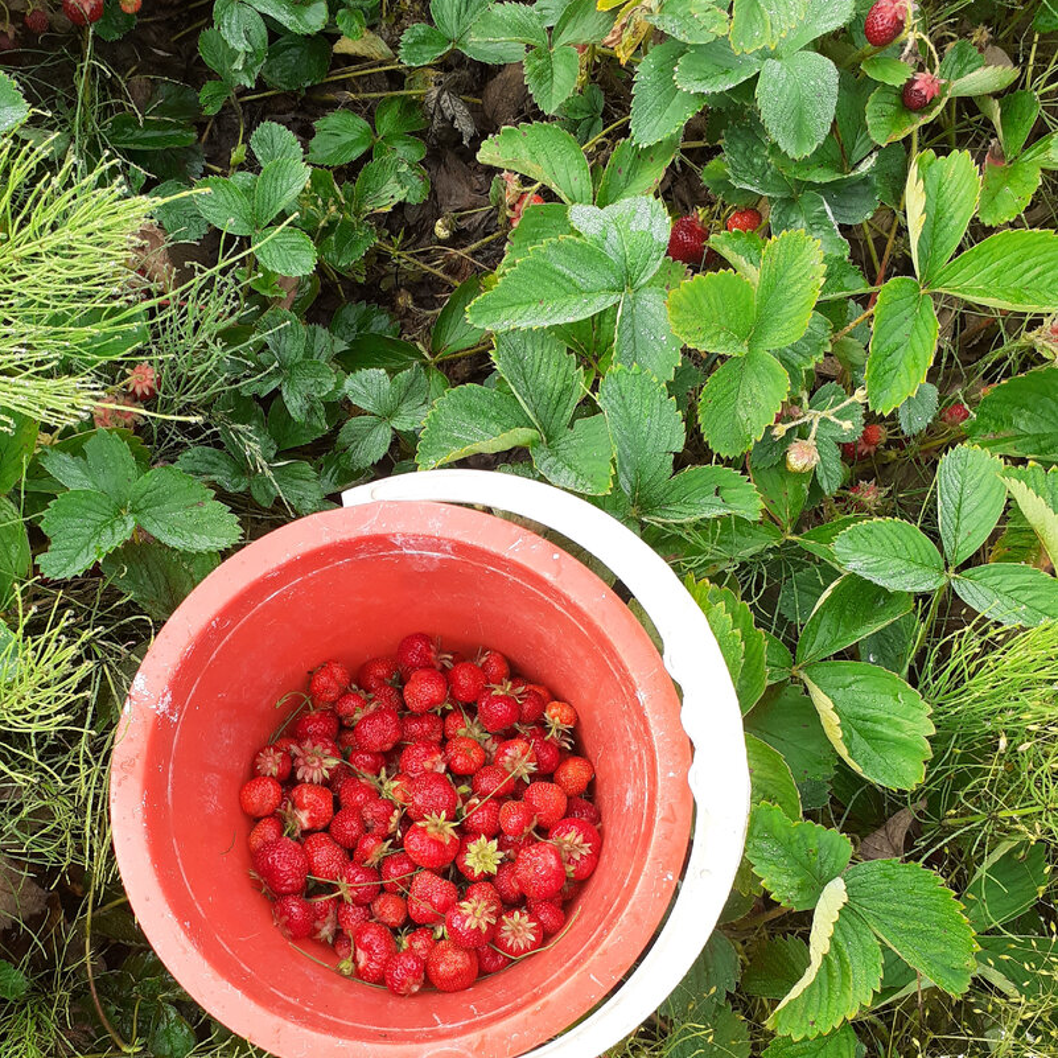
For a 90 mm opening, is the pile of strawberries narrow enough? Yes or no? No
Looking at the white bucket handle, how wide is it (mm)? 196 mm
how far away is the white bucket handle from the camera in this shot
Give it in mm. 530 mm
